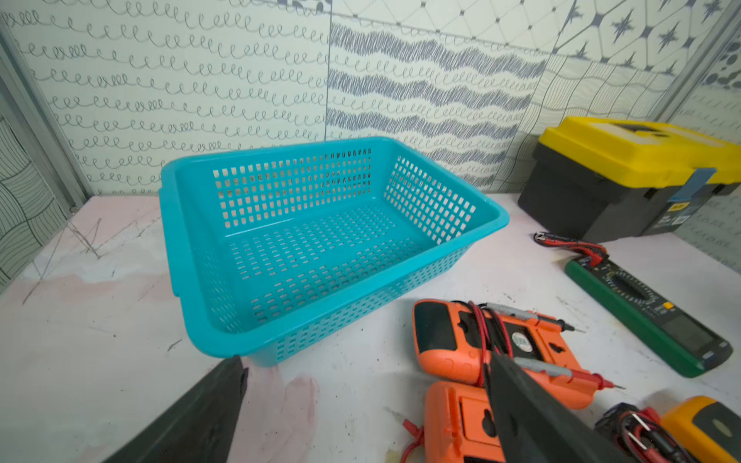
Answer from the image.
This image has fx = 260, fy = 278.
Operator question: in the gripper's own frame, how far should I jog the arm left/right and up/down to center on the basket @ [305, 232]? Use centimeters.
9.3 cm to the left and 10.1 cm down
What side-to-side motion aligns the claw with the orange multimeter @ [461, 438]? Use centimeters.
6.8 cm to the right
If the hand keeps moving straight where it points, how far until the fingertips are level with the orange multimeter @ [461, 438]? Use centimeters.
3.8 cm
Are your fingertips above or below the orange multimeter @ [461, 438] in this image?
above
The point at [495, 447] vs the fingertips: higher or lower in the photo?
lower
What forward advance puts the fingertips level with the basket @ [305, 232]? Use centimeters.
29.1 cm
